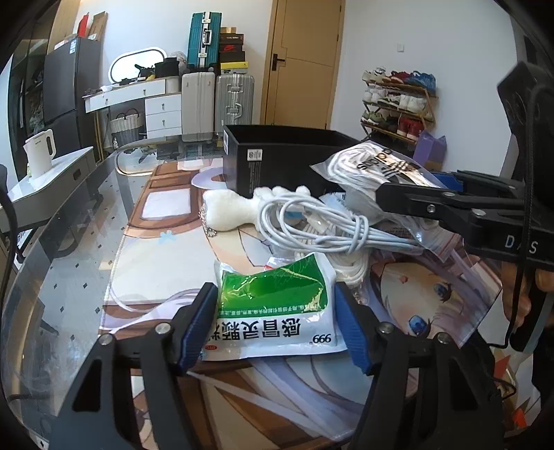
Taking the surface at [431, 104] as the reference, the surface at [310, 116] is farther away by 134.1 cm.
Taking the surface at [141, 304] as the reference, the surface at [370, 300] is farther away by 2.4 cm.
Taking the surface at [339, 375] as the reference, the surface at [154, 112] is farther away by 136.4 cm.
